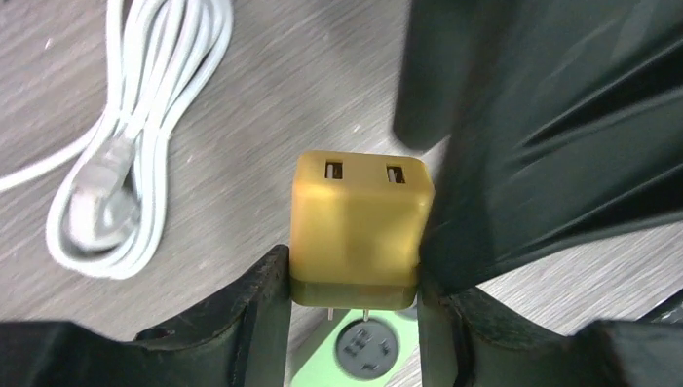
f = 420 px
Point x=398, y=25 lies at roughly 25.2 cm from the camera.
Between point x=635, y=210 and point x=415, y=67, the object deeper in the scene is point x=415, y=67.
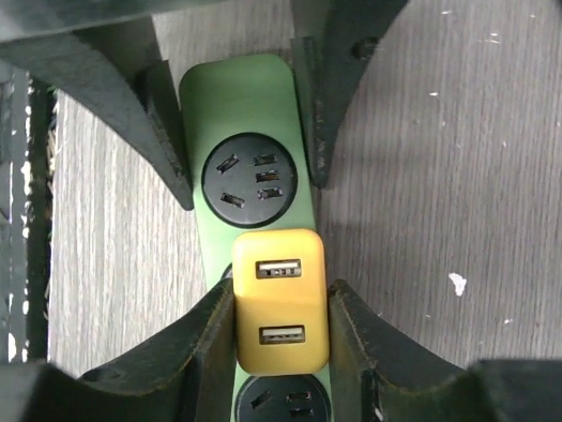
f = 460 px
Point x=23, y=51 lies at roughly 9.8 cm from the camera.
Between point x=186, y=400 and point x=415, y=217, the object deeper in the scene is point x=415, y=217.
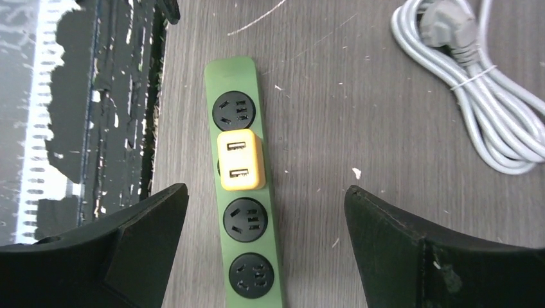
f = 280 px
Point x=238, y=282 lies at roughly 22.1 cm from the camera.
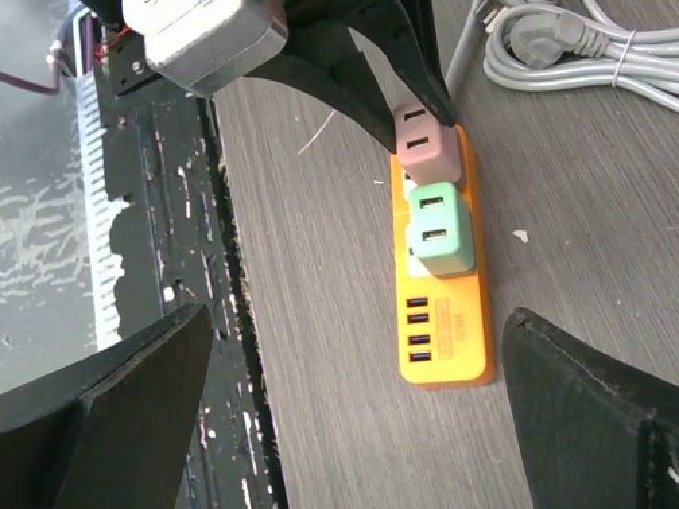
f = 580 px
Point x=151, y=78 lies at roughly 52.8 cm from the camera.
